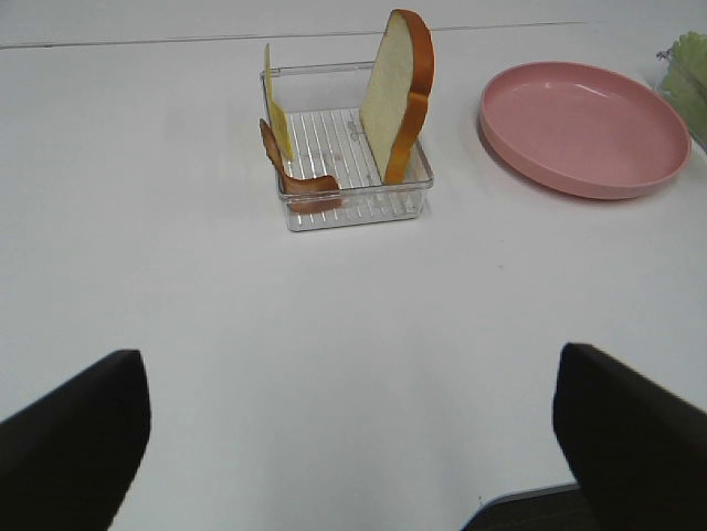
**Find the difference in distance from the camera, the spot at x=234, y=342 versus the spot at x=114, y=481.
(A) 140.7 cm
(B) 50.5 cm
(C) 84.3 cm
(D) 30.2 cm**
(D) 30.2 cm

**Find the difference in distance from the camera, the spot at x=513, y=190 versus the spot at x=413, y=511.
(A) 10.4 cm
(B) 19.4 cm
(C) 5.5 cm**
(B) 19.4 cm

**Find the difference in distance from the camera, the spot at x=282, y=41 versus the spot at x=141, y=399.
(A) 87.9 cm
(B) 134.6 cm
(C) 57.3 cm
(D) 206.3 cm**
(C) 57.3 cm

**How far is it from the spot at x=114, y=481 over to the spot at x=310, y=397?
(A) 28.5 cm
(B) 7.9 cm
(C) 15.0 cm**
(A) 28.5 cm

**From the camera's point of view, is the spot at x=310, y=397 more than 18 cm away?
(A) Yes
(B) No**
(A) Yes

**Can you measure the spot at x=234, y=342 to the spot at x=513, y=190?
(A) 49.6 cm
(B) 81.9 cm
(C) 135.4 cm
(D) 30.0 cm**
(D) 30.0 cm

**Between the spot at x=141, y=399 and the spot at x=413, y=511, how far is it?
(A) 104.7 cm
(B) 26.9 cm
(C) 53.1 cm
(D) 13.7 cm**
(B) 26.9 cm

